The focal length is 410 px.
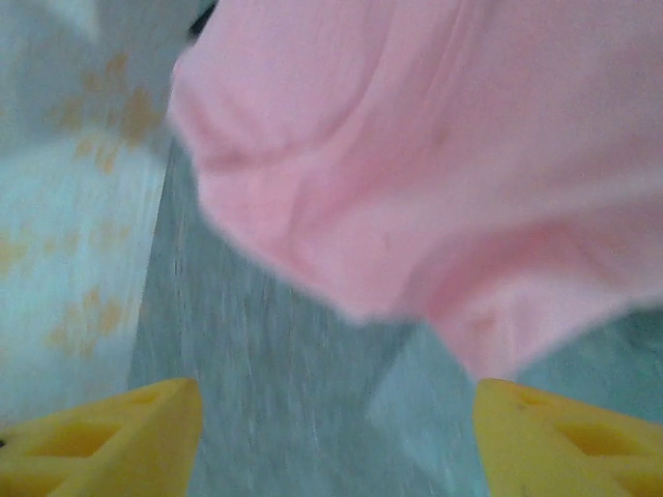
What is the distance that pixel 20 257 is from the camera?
8.11 inches

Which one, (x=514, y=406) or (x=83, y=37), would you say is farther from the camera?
(x=83, y=37)

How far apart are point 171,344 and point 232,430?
0.071 metres

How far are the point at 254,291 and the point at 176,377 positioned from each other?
4.79 inches

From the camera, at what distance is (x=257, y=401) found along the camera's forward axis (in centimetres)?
23.7

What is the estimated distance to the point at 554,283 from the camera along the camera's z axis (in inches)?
5.10

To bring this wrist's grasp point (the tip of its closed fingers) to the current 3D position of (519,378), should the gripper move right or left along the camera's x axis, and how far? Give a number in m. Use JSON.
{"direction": "right", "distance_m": 0.068}

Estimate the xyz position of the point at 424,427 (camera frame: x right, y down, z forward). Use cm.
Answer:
(3.9, 8.0, 17.6)

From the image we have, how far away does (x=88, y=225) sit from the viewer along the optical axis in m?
0.225

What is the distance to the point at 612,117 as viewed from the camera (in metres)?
0.117

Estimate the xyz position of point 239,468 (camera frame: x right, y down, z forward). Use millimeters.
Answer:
(-63, 146, 262)

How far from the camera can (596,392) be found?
0.444 ft

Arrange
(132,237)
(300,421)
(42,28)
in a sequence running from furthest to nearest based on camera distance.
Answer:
(132,237) > (300,421) > (42,28)

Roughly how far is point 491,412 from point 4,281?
23.8 centimetres

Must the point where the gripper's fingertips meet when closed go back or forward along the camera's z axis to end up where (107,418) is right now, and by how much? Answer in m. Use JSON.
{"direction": "back", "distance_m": 0.022}

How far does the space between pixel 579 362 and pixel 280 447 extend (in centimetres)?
17.1

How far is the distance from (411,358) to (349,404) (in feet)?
0.152

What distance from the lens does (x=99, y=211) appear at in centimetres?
22.6

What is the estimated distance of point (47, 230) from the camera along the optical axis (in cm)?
20.8

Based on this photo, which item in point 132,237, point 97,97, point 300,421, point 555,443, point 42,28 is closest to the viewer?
point 555,443

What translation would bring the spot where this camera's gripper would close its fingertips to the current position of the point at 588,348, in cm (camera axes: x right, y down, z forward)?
(8.4, -0.1, 4.0)

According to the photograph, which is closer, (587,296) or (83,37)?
(587,296)

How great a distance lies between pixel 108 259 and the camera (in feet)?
0.813

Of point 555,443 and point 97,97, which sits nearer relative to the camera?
point 555,443

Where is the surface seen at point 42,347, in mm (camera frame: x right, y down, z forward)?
(-181, 63, 248)

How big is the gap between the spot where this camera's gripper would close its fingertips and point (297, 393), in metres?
0.133

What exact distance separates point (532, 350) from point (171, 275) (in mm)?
211
